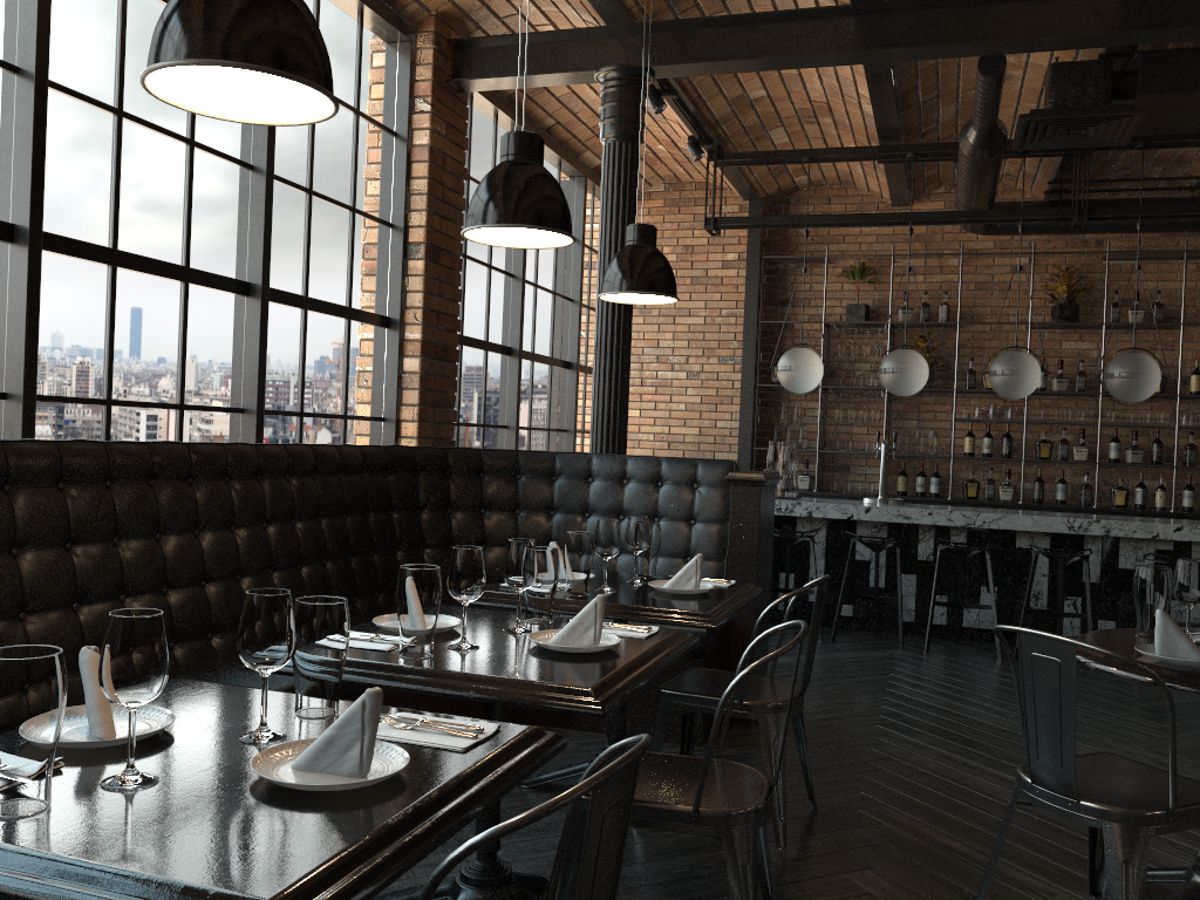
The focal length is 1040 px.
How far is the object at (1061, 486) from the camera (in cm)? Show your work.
Edge pixels: (1061, 471), (1061, 505)
Actual size ~ 28.4 cm
Apparent size = 505 - 471 = 34 px
Depth = focal length * actual size / apparent size = 1040 * 28.4 / 34 = 868.7 cm
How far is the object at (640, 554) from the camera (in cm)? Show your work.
Edge pixels: (640, 516), (635, 587)
Actual size ~ 26.0 cm
Apparent size = sqrt((640 - 635)**2 + (587 - 516)**2) = 71 px
Depth = focal length * actual size / apparent size = 1040 * 26.0 / 71 = 380.8 cm
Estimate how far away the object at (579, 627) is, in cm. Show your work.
Edge pixels: (530, 640), (605, 595)
Actual size ~ 21.7 cm
Apparent size = sqrt((605 - 530)**2 + (640 - 595)**2) = 87 px
Depth = focal length * actual size / apparent size = 1040 * 21.7 / 87 = 259.4 cm
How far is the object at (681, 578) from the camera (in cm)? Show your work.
Edge pixels: (648, 585), (702, 554)
Actual size ~ 21.8 cm
Apparent size = sqrt((702 - 648)**2 + (585 - 554)**2) = 62 px
Depth = focal length * actual size / apparent size = 1040 * 21.8 / 62 = 365.7 cm
